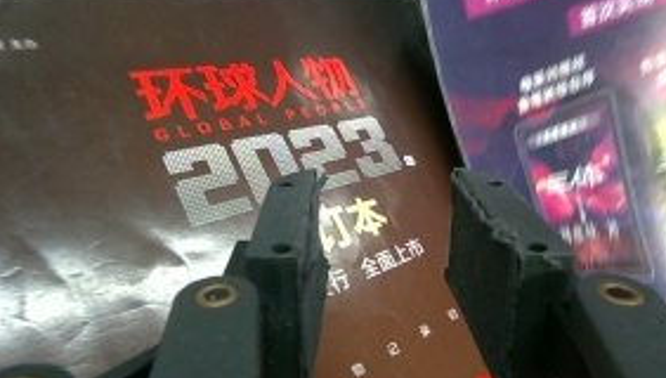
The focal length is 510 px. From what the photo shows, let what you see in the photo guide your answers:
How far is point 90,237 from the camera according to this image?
11.9cm

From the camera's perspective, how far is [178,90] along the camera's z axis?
0.492 ft

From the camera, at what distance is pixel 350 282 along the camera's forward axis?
0.145 metres

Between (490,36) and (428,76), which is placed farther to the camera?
(428,76)

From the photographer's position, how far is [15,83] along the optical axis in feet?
0.418

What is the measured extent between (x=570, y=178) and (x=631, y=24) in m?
0.056

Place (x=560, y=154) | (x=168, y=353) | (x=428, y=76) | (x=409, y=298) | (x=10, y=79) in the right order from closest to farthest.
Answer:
(x=168, y=353), (x=10, y=79), (x=409, y=298), (x=560, y=154), (x=428, y=76)

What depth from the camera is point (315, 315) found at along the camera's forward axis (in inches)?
3.53

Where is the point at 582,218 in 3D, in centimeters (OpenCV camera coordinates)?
(9.0, 1.1, 18.3)

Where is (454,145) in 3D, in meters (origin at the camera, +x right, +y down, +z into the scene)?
(0.047, -0.017, 0.198)

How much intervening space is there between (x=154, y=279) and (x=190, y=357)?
6.8 centimetres

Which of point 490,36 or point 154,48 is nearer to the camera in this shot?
point 154,48

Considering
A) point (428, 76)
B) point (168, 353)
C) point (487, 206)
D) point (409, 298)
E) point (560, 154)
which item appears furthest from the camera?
point (428, 76)

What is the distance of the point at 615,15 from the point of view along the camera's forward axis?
17.2 centimetres

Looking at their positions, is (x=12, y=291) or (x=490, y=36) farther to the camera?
(x=490, y=36)

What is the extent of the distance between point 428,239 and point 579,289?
0.097 m

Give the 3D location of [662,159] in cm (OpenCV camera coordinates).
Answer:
(11.3, -1.0, 17.1)

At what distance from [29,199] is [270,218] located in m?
0.066

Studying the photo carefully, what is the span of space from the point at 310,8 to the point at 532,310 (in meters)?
0.155

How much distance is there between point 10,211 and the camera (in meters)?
0.113

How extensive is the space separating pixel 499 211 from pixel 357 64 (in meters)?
0.120

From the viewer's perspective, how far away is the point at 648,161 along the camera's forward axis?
0.173m

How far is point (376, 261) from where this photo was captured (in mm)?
153
